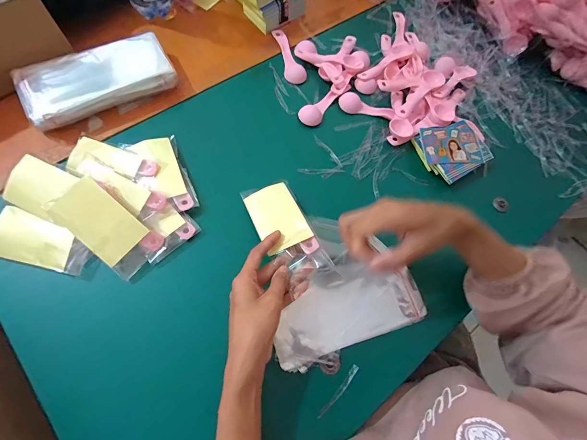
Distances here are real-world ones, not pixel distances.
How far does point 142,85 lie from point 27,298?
11.68 inches

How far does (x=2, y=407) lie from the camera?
334 millimetres

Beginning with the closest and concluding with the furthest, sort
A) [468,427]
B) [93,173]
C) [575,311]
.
[468,427]
[575,311]
[93,173]

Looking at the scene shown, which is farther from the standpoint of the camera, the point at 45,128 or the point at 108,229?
the point at 45,128

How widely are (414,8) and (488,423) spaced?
2.171ft

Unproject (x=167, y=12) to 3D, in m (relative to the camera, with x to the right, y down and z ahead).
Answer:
(-0.204, -0.337, 0.488)

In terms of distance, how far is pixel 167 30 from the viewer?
0.472 meters

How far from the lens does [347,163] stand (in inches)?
17.54

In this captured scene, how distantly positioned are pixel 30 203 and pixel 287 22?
46.5 cm

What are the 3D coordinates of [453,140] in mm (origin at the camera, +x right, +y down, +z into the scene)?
(236, -117, 442)

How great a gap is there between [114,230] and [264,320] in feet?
0.683

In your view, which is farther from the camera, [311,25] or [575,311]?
[311,25]

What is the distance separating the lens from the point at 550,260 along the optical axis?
31.4 cm

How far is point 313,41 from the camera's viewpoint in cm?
51.4

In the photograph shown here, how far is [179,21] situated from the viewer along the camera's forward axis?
485 millimetres

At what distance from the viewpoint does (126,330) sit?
1.119ft

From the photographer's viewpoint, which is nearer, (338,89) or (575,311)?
(575,311)

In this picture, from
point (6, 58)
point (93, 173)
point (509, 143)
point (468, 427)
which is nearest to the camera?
point (468, 427)

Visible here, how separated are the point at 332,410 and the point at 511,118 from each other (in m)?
0.525

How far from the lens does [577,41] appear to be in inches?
18.53

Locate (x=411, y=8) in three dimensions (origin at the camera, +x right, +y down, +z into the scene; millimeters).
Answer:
(226, -403, 575)

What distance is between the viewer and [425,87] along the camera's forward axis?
18.51 inches

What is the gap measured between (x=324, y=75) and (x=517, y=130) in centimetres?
32.8
